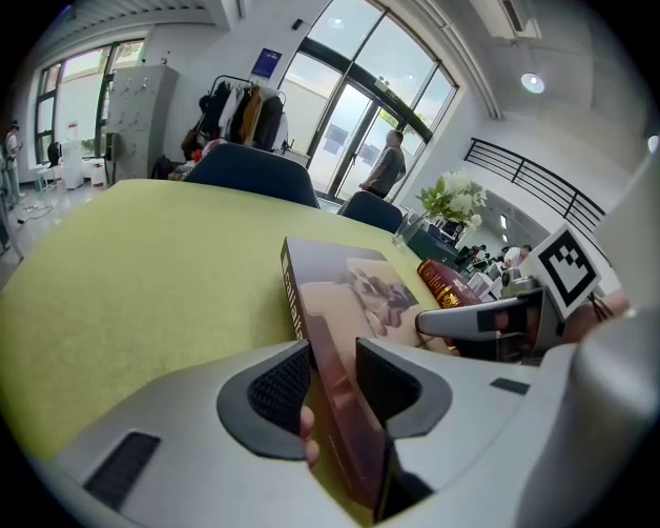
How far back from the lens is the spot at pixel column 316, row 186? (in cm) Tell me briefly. The distance from the camera to the spot at pixel column 316, row 186 is 316.4 cm.
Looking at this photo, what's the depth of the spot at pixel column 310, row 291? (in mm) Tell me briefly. The range from the camera to the spot at pixel column 310, row 291 is 140 mm.
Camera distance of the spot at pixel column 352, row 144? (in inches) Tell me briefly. The camera sees the spot at pixel column 352, row 144 at a depth of 108.0 in.
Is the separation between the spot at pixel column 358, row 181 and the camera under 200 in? Yes.
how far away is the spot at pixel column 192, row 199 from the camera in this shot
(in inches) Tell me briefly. The spot at pixel column 192, row 199 sits 9.3 in from the camera.
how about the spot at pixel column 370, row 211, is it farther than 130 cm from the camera No.
